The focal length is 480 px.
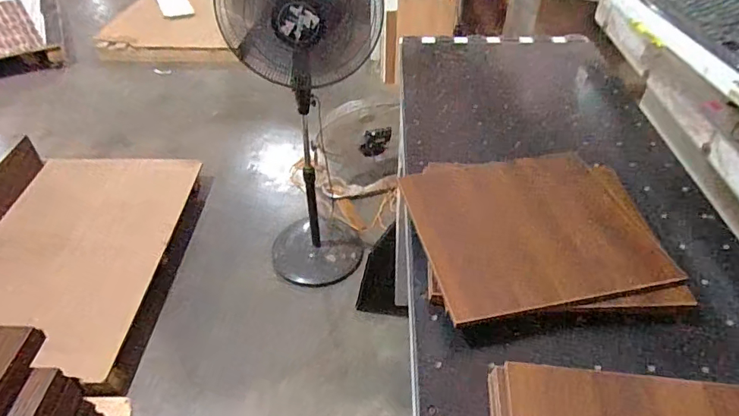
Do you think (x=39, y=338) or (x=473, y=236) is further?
(x=39, y=338)

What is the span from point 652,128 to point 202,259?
163.7 cm

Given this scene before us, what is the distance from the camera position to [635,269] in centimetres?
73.0

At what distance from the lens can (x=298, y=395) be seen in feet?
5.029

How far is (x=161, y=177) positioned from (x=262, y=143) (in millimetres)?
596

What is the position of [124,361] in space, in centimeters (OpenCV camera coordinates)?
(-81.4, 51.1, 158.4)

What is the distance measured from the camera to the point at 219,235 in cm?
206.0

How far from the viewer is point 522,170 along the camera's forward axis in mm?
923

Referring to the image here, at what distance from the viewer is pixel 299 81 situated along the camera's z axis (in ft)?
4.806

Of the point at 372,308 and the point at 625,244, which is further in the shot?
the point at 372,308

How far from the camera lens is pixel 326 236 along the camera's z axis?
1.913m

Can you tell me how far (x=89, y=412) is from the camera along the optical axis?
124.3 cm

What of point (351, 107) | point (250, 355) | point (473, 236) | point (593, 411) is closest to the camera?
point (593, 411)

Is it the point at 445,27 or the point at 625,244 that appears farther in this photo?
the point at 445,27

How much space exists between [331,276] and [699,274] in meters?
1.305

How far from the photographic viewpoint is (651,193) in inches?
36.57

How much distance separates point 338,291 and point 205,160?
1.150 metres

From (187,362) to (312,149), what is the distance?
3.242 ft

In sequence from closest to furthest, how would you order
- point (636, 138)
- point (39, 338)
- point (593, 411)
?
point (593, 411) → point (636, 138) → point (39, 338)

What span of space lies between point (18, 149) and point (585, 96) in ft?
8.320

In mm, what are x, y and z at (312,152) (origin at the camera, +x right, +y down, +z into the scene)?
(-253, -246, 2099)

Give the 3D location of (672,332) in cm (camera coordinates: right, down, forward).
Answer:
(44.7, 18.3, 70.1)

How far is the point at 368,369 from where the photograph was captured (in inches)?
66.21
